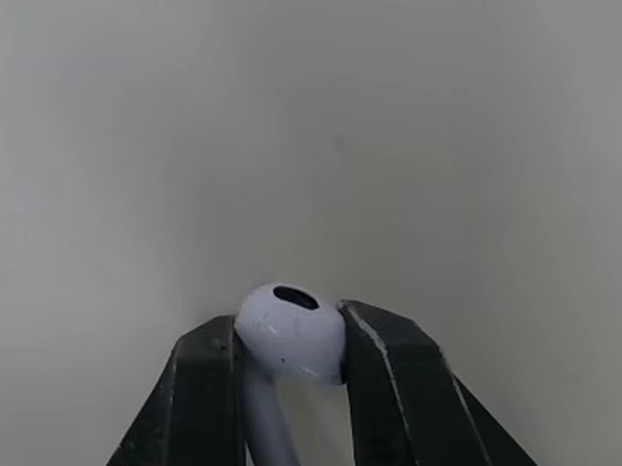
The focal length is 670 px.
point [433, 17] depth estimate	4.2 in
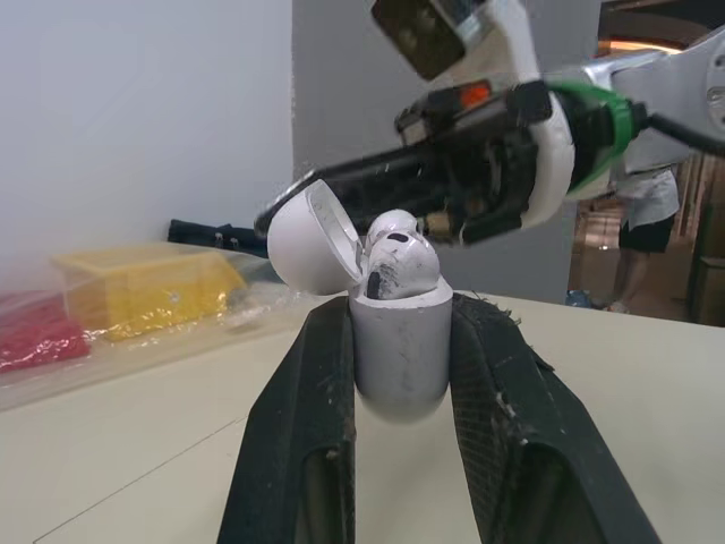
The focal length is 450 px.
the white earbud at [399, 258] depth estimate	3.3 in
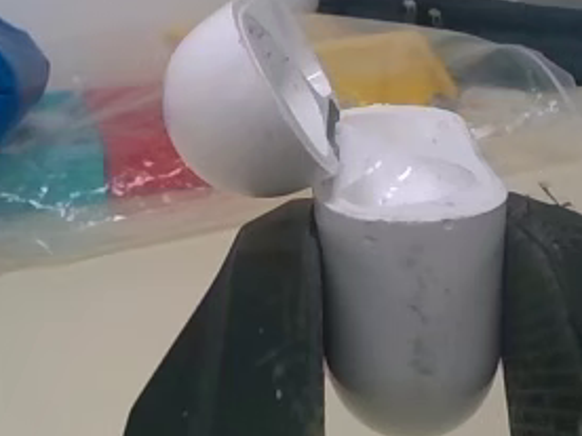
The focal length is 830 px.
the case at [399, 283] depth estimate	3.2 in
